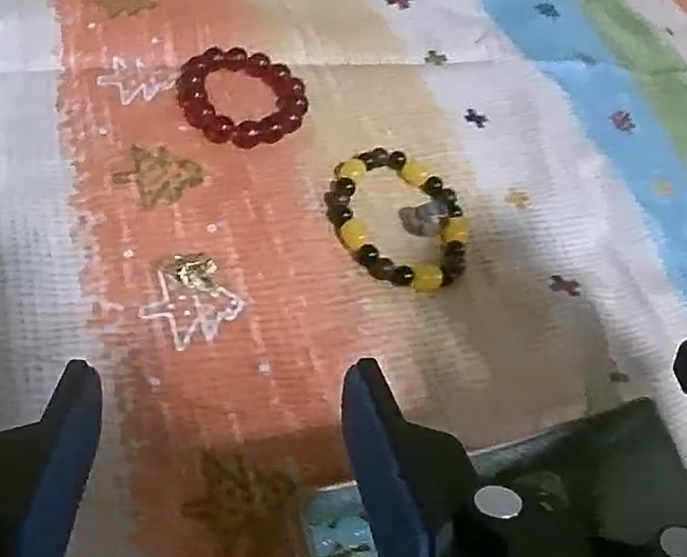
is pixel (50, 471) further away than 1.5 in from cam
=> Yes
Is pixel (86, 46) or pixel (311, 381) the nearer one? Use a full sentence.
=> For pixel (86, 46) versus pixel (311, 381), closer to the camera is pixel (311, 381).
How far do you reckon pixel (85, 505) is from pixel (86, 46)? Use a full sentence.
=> The Euclidean distance from pixel (85, 505) to pixel (86, 46) measures 9.6 in.
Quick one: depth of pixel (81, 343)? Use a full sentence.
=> Relative to the camera, pixel (81, 343) sits at a depth of 9.1 in.
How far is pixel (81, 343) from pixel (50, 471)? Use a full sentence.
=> The direct distance between pixel (81, 343) and pixel (50, 471) works out to 6.3 in.
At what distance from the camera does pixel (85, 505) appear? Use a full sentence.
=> The estimated depth of pixel (85, 505) from the camera is 7.8 in.
